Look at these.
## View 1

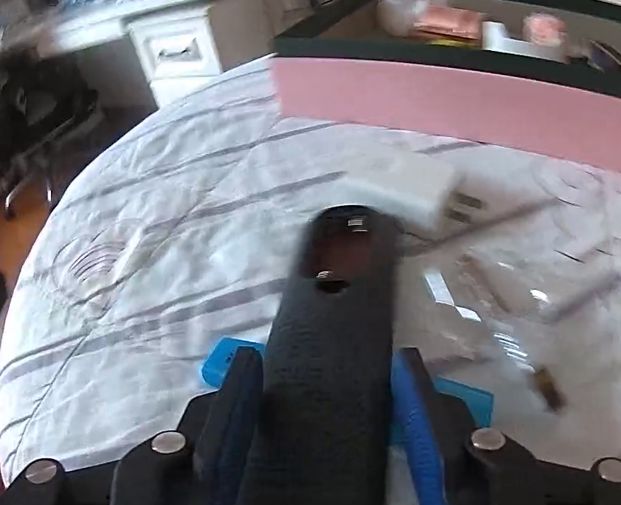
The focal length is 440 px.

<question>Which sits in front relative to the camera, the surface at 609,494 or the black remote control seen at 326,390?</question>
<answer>The surface at 609,494</answer>
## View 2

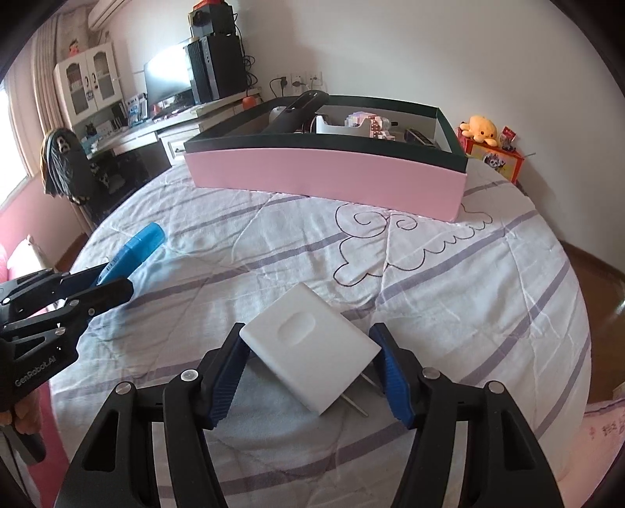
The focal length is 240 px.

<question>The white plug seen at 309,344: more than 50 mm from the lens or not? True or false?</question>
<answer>True</answer>
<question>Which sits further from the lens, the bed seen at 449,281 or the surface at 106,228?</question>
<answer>The surface at 106,228</answer>
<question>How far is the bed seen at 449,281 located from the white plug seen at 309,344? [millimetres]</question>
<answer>98 mm</answer>
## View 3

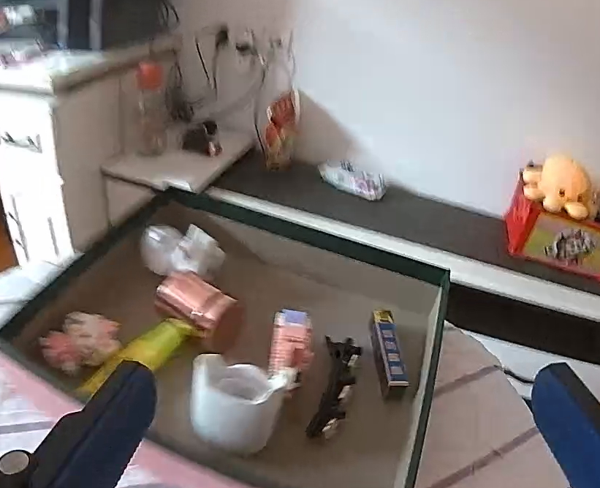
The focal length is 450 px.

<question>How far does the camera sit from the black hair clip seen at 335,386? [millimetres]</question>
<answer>308 mm</answer>
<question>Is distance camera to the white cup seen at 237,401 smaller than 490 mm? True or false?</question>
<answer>True</answer>
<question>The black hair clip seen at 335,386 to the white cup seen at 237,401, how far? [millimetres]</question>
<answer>89 mm</answer>
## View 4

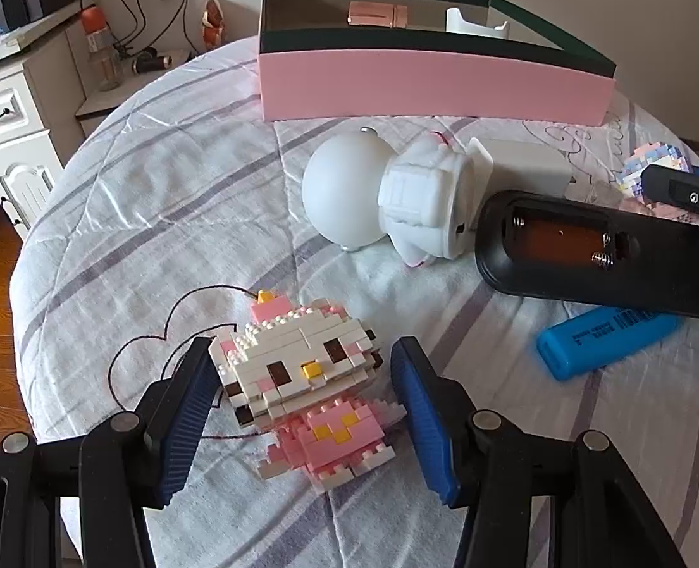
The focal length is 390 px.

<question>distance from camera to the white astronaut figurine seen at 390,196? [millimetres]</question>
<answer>131 mm</answer>
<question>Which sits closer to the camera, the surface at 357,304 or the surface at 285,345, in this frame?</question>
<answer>The surface at 285,345</answer>
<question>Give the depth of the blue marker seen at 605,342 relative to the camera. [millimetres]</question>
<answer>124 mm</answer>
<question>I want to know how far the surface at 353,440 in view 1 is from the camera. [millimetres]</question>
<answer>108 mm</answer>
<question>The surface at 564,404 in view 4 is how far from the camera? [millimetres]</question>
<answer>119 mm</answer>
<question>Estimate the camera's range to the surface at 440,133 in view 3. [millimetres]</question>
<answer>1197 mm</answer>
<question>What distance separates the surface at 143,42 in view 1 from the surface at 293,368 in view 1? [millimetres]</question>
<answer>1207 mm</answer>
